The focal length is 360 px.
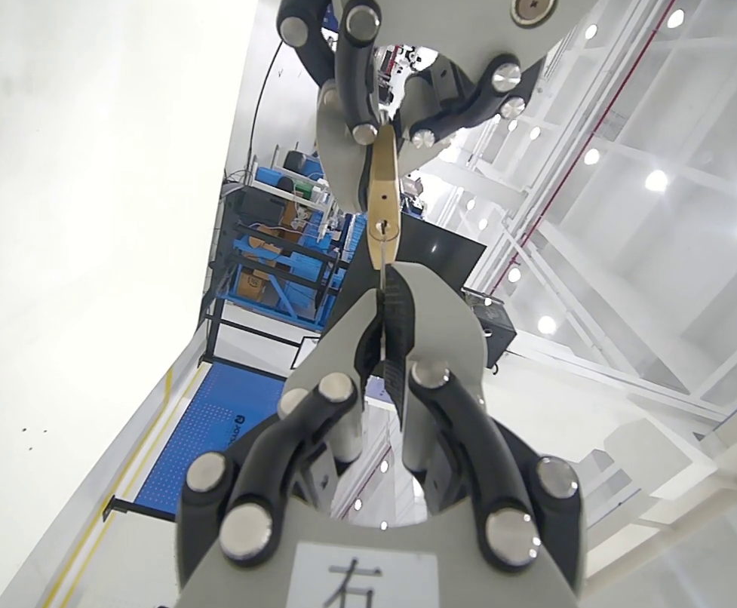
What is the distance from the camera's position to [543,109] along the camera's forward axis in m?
5.941

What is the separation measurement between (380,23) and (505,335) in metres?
3.574

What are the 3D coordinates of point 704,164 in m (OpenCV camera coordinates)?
(3.922, -1.615, 3.876)

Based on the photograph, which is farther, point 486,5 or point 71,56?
point 71,56

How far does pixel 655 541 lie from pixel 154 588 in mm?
4827

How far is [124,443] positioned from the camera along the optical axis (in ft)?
7.969

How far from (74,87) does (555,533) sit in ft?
0.994

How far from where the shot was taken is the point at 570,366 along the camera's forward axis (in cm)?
358.2

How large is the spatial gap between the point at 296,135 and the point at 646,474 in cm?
495.1

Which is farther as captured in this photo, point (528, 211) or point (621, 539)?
point (528, 211)

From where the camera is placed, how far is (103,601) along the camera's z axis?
2089 mm

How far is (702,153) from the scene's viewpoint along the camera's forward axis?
3.905m

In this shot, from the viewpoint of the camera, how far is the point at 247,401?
3.408 meters

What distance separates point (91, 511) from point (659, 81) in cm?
751.1

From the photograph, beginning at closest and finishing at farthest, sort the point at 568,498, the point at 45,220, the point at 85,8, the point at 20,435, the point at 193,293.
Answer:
1. the point at 568,498
2. the point at 85,8
3. the point at 45,220
4. the point at 20,435
5. the point at 193,293

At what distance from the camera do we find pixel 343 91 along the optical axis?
0.351 feet

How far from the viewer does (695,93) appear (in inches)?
158.27

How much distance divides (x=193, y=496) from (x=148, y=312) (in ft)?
1.424

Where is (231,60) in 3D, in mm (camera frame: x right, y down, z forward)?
(-148, -268, 379)

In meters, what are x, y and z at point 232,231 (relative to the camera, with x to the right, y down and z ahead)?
(-0.899, -0.493, 2.450)

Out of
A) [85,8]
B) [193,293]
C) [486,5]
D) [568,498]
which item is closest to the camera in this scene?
[568,498]

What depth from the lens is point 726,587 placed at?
323.7cm
